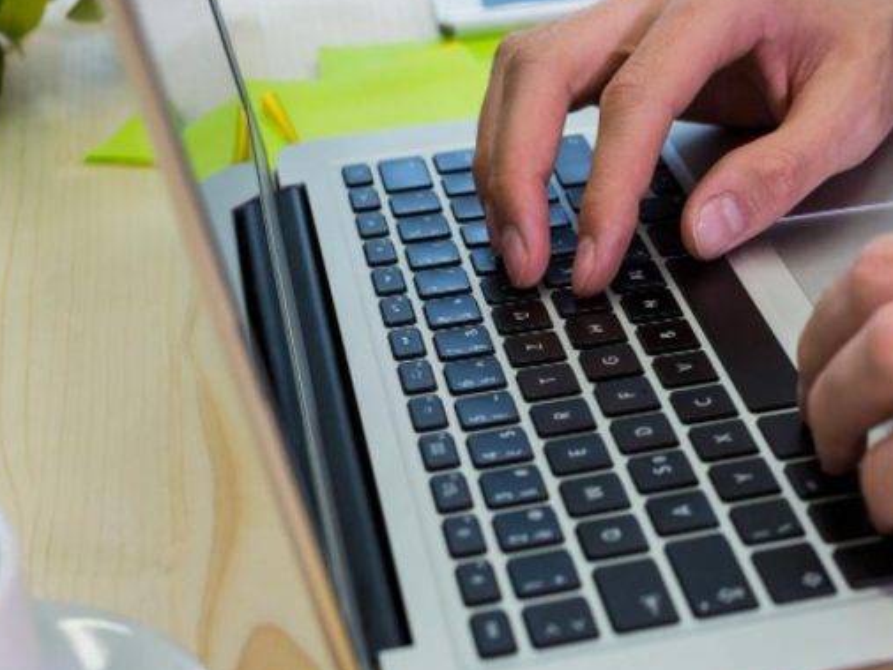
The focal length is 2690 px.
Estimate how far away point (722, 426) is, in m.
0.911
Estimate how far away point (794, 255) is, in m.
1.025
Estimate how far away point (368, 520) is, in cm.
86.5
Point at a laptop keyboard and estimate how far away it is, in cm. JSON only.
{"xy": [603, 423], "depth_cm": 91.2}
